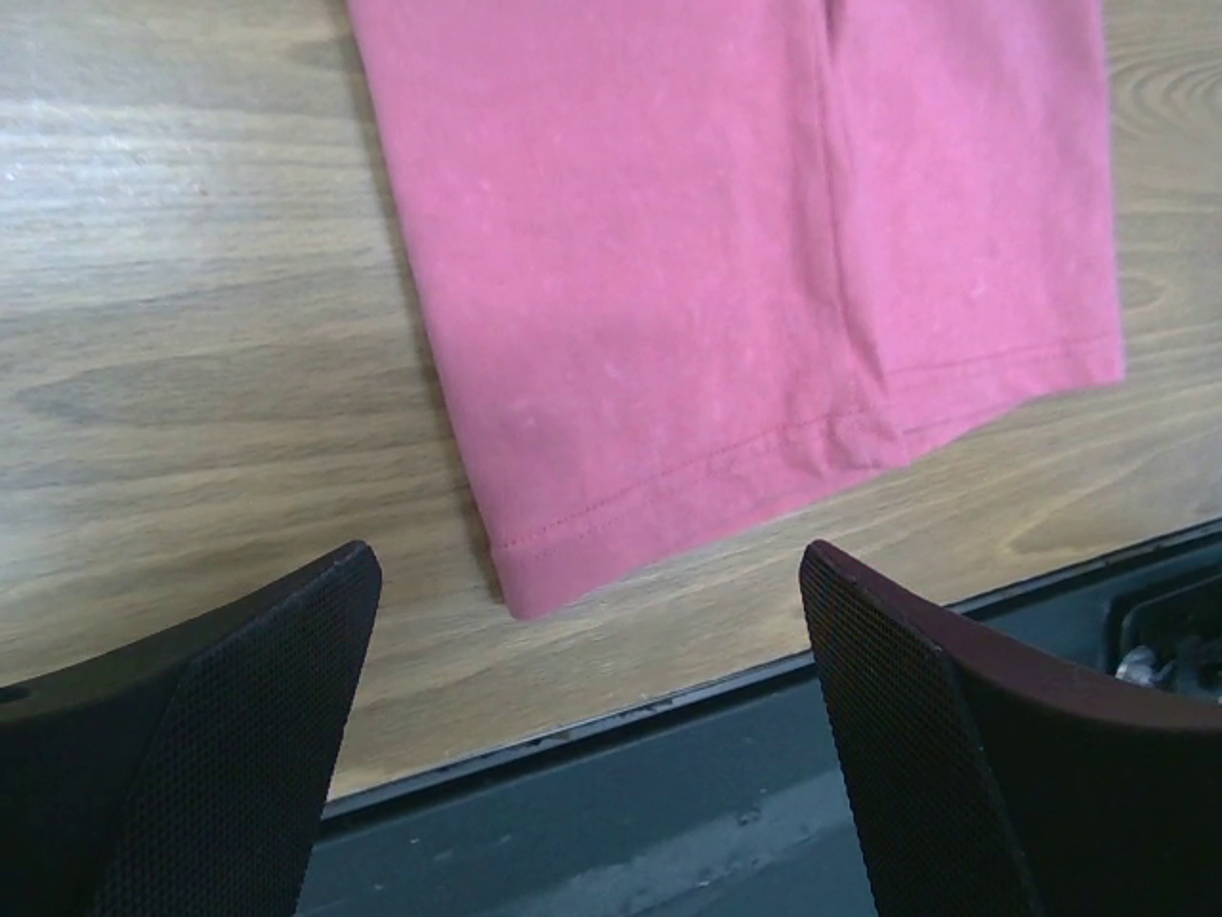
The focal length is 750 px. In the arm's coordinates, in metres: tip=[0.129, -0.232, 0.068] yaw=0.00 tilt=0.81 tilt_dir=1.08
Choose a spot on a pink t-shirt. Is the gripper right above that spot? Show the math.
Pink t-shirt: pixel (745, 249)
Where the gripper would land: (496, 504)
Offset right in the picture ≈ 0.077 m
Offset up in the picture ≈ 0.069 m
Picture right, in the arm's axes = (cos(yaw), sin(yaw)) = (cos(0.00), sin(0.00)) = (1.000, 0.000)
Picture up, in the arm's axes = (-sin(yaw), cos(yaw)) = (0.000, 1.000)
Move = offset right · picture right + offset up · picture up = 0.077 · (1.000, 0.000) + 0.069 · (0.000, 1.000) = (0.077, 0.069) m
New position = tip + move = (0.129, -0.232) + (0.077, 0.069) = (0.206, -0.163) m
Distance to move = √(0.077² + 0.069²) = 0.103 m
Lined up (within 0.02 m)? 0.103 ≥ 0.02, so no
